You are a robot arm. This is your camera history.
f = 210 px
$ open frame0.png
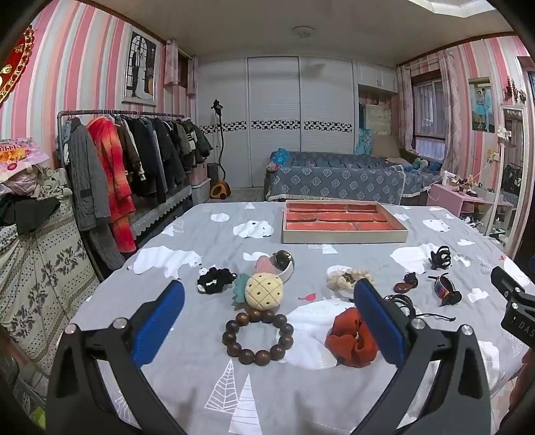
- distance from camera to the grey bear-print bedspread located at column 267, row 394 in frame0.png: 166 mm
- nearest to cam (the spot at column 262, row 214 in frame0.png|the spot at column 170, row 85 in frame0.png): the spot at column 262, row 214 in frame0.png
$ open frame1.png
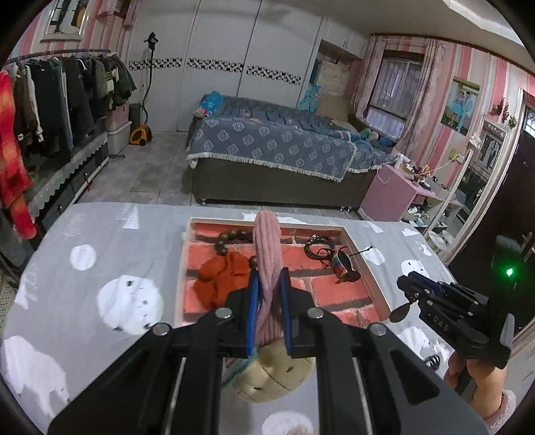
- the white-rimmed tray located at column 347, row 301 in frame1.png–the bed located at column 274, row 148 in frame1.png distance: 1316 mm
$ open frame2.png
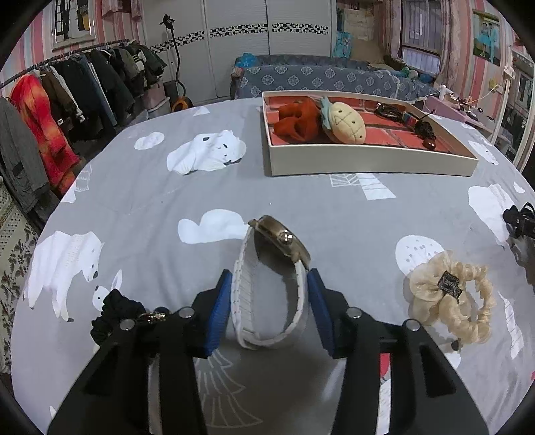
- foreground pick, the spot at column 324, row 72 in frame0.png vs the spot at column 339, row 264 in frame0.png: the spot at column 339, row 264 in frame0.png
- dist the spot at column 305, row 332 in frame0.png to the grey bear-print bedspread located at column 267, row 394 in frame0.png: 107 mm
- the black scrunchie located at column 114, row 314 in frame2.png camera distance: 101 mm
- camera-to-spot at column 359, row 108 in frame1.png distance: 2841 mm
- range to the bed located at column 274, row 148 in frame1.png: 1451 mm
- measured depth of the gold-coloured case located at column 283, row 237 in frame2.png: 117 mm
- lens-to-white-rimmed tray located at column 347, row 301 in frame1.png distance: 324 mm
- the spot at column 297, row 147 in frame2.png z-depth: 184 mm
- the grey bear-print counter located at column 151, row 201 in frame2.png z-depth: 195 mm
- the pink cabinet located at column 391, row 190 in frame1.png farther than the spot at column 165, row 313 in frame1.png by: 1406 mm
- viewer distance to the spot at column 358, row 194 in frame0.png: 1766 mm
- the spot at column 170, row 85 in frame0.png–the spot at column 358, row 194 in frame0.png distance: 2890 mm
